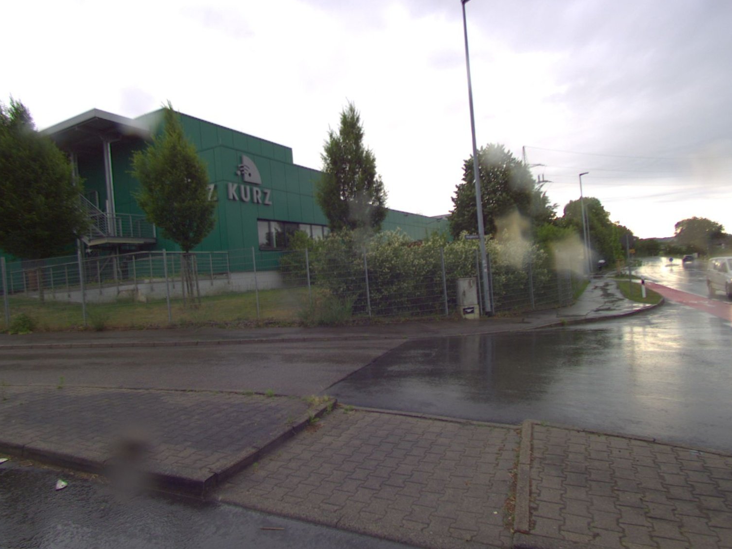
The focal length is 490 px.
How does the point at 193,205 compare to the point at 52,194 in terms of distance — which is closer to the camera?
the point at 193,205

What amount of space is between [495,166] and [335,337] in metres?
14.3

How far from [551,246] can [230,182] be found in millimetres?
14533

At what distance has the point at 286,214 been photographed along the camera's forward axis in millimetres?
25708

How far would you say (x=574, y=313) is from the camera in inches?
647

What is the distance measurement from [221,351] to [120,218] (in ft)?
59.3

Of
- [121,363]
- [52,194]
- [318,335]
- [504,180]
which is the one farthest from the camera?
[504,180]

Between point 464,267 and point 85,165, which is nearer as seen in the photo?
point 464,267

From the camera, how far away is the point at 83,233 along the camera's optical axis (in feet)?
58.1

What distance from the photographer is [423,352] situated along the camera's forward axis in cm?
1598

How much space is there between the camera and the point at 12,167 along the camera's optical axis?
15.7 metres

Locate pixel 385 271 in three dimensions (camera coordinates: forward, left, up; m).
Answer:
(14.92, -0.58, 0.09)

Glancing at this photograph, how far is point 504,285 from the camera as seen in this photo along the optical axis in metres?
17.3

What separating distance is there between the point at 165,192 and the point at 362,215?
6.48 metres

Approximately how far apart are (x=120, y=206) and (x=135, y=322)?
13626 millimetres

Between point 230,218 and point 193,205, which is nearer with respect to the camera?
point 193,205

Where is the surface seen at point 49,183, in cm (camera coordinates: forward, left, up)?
(1674, 1131, 317)

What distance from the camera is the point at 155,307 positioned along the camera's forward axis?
53.4 feet

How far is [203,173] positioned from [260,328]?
5.57 meters

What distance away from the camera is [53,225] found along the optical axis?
668 inches

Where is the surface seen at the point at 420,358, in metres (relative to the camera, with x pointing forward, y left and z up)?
(15.67, -1.72, -2.60)

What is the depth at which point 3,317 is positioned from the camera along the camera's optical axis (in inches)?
629

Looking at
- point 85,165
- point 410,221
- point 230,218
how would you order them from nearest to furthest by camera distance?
1. point 230,218
2. point 85,165
3. point 410,221
